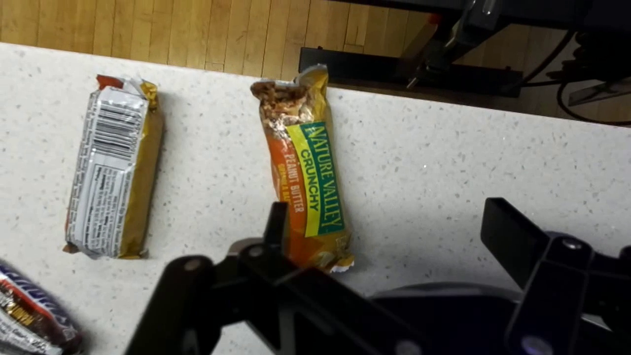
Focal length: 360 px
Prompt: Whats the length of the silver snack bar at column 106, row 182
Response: 0.111 m or so.

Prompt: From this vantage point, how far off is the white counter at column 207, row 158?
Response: It's roughly 0.238 m from the lens.

